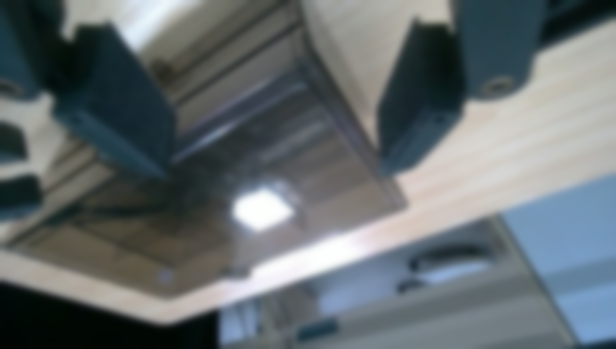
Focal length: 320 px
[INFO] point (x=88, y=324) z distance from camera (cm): 94
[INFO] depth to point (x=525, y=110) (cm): 29
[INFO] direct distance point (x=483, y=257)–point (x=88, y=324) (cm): 175
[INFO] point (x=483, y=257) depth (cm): 167
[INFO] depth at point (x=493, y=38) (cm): 5
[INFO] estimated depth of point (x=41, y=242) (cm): 21
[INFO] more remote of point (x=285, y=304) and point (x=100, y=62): point (x=285, y=304)
